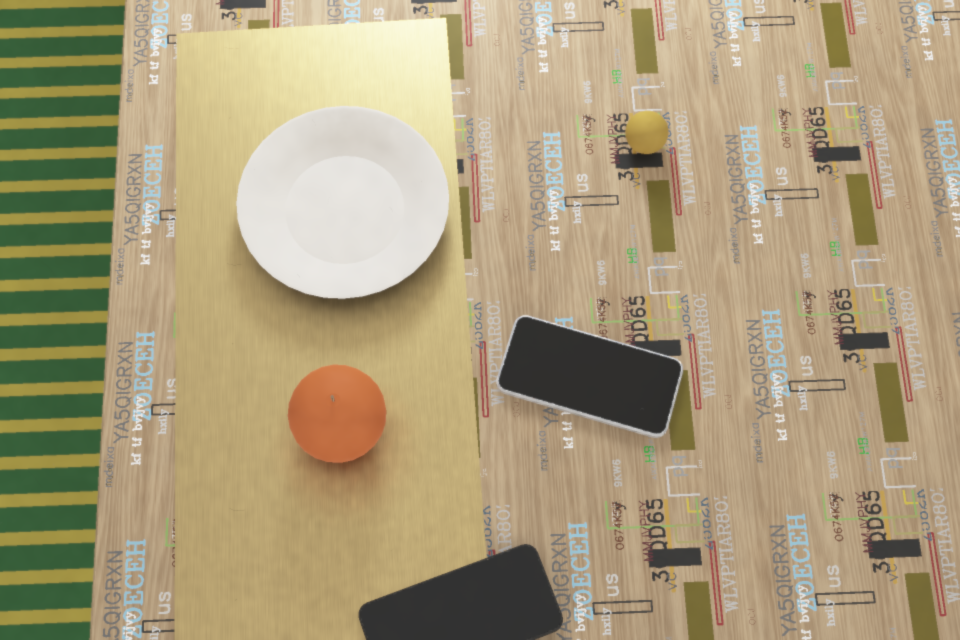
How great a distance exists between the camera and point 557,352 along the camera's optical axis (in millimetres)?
1217

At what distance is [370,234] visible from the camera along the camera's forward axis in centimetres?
125.8

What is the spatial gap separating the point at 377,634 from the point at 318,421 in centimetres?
18.0

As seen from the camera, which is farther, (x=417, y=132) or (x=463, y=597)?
(x=417, y=132)

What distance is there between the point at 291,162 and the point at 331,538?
13.80 inches

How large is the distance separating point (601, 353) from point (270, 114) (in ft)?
1.269

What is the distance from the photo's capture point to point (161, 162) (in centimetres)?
128.7

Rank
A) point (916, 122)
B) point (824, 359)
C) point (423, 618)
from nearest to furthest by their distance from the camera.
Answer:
1. point (423, 618)
2. point (824, 359)
3. point (916, 122)

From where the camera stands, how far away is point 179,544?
3.811 feet

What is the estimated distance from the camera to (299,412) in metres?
1.134

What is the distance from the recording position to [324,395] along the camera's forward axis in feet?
3.707

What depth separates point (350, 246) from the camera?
125.4 centimetres

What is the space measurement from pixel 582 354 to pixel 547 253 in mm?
104

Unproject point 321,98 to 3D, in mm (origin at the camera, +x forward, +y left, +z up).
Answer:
(1311, 150, 210)

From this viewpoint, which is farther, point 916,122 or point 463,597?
point 916,122

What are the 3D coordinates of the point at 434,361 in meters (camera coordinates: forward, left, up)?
(1.220, 0.040, -0.037)

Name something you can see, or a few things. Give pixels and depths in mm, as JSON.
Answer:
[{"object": "ball", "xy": [646, 132], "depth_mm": 1261}]

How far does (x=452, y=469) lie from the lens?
1186 mm
